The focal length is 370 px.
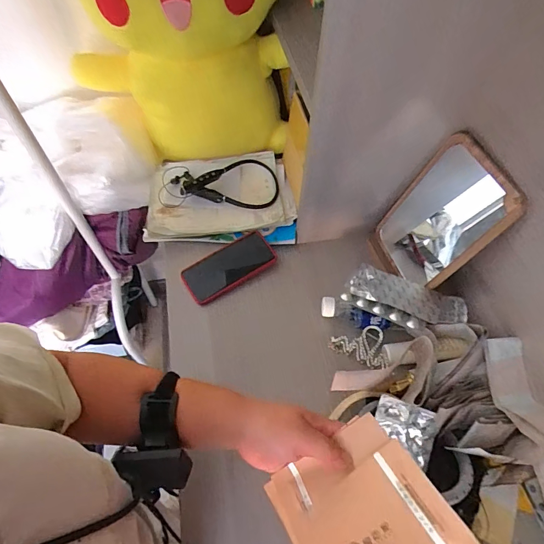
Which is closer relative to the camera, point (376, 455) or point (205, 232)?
point (376, 455)

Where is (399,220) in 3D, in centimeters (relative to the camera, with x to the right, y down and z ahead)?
(25.8, -10.5, 75.1)

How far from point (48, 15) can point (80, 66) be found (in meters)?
0.090

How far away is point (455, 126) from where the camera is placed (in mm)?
543

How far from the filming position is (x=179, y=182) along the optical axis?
729 millimetres

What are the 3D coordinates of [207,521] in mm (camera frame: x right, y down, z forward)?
(-90, 347, 515)

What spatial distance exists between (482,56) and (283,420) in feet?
1.621

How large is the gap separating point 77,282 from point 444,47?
856 mm

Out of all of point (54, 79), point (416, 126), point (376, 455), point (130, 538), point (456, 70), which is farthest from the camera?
point (54, 79)

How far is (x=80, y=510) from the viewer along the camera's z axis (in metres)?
0.260

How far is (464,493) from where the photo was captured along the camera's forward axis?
0.428 metres

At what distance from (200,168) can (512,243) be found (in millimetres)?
562

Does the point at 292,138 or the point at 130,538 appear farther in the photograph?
the point at 292,138

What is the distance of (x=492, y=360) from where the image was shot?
1.688ft

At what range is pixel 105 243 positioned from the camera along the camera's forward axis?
891mm

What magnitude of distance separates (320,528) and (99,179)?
69.9 cm

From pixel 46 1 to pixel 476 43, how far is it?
2.118 feet

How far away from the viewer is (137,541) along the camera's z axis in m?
0.326

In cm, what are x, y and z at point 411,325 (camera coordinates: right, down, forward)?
(20.2, 7.7, 53.6)

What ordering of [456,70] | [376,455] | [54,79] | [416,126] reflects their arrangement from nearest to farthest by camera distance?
[376,455], [456,70], [416,126], [54,79]

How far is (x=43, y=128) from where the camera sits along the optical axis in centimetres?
77.0

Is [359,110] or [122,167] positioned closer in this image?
[359,110]

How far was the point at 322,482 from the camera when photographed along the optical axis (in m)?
0.374
